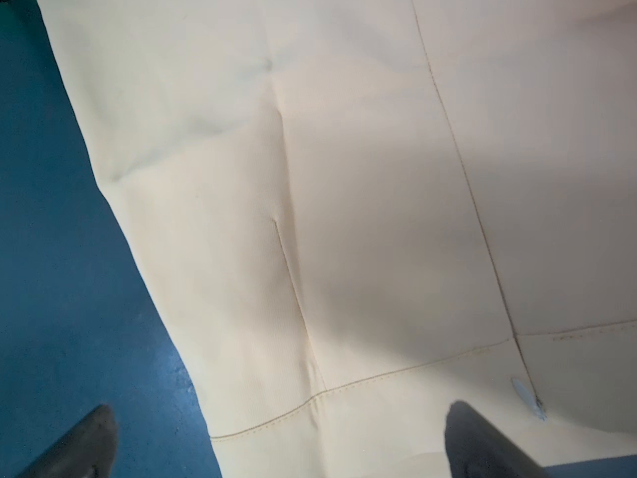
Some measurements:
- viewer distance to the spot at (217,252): 18.6 cm
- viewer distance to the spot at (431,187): 16.6 cm
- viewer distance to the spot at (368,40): 17.1 cm
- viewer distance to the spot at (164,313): 19.4 cm
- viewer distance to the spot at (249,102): 18.3 cm
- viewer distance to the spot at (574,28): 15.8 cm
